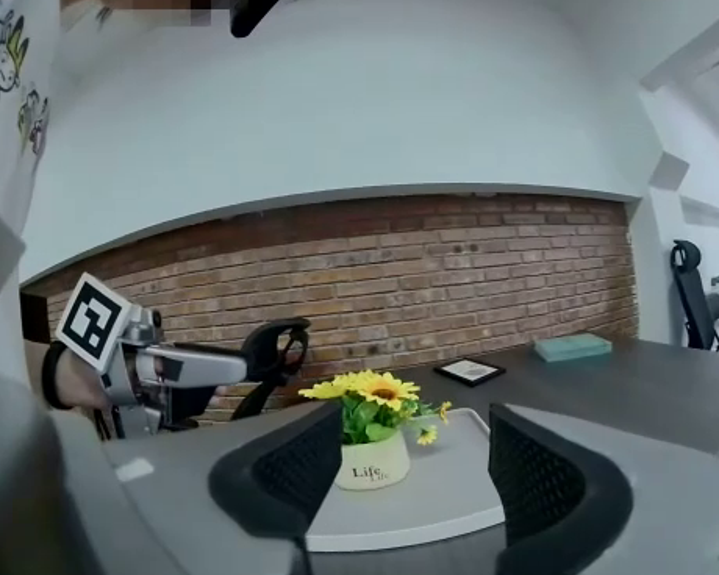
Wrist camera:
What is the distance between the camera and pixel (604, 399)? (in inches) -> 12.4
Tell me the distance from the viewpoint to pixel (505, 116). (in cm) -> 73.2
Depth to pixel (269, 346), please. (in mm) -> 583
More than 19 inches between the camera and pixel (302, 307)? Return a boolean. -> True
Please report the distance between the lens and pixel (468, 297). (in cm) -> 85.5
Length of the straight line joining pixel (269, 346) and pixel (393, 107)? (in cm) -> 91.0
